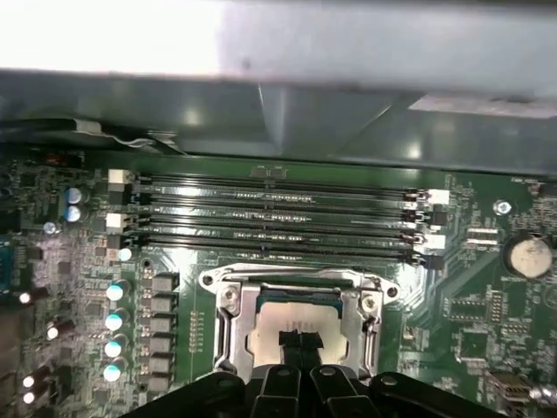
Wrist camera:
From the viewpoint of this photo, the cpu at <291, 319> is 17.4 cm away.
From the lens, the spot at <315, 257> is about 17.9 cm away.
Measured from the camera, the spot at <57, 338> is 18.4 cm away.
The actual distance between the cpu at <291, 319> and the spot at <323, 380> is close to 6.5 cm.
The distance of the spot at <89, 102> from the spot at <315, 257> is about 12.0 cm.
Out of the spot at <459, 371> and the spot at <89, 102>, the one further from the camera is the spot at <459, 371>.
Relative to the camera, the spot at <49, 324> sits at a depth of 18.3 cm.
